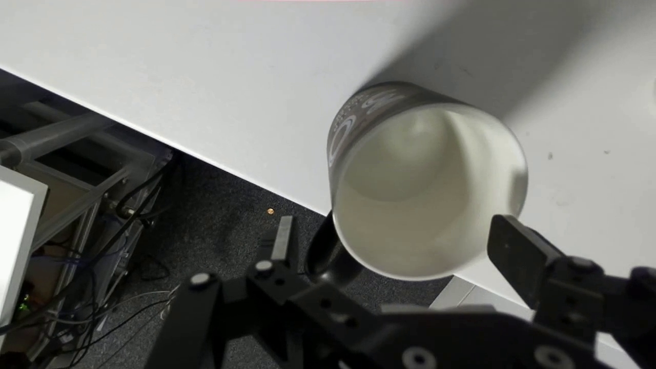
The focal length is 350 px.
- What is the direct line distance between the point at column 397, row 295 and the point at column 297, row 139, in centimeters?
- about 133.2 centimeters
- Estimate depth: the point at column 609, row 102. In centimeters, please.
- about 24.0 centimeters
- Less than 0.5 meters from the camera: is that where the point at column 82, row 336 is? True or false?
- false
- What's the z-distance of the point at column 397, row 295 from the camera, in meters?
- about 1.437 meters
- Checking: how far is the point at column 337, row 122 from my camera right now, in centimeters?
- about 21.5 centimeters
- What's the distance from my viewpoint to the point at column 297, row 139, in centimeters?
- about 24.1 centimeters
